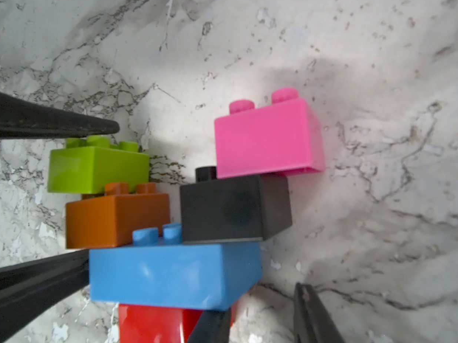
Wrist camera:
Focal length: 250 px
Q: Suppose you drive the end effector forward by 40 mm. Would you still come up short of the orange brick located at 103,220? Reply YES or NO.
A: NO
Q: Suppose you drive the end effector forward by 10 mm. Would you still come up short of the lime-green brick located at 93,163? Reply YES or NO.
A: YES
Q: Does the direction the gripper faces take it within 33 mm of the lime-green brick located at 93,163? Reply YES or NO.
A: NO
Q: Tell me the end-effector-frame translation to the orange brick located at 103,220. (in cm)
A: Measured from the fingertips in gripper coordinates, the orange brick located at 103,220 lies 6.2 cm left, 2.3 cm up and 1.6 cm forward.
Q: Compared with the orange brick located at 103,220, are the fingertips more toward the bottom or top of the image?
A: The fingertips are nearer the bottom of the image than the orange brick located at 103,220.
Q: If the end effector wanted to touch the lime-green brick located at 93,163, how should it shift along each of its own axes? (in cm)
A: The TCP reaches the lime-green brick located at 93,163 after a tool-frame translation of 7.1 cm left, 3.9 cm up and 3.2 cm forward.
